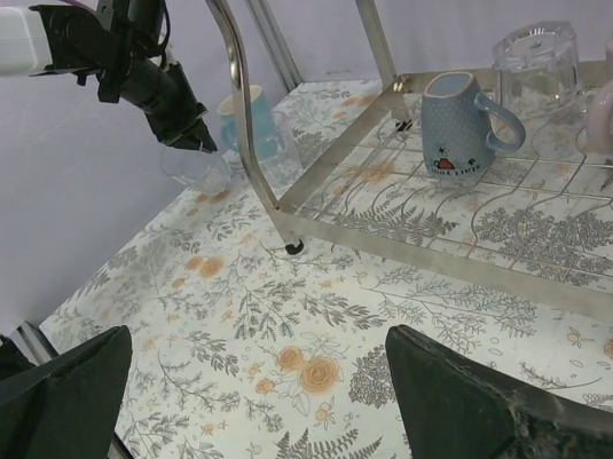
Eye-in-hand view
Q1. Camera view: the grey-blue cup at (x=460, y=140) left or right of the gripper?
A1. right

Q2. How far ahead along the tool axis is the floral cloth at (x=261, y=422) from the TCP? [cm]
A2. roughly 8.7 cm

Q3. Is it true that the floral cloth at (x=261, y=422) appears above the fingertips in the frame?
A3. no

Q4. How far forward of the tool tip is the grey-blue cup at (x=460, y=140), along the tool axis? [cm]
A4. roughly 29.4 cm

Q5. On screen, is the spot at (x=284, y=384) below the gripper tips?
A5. yes

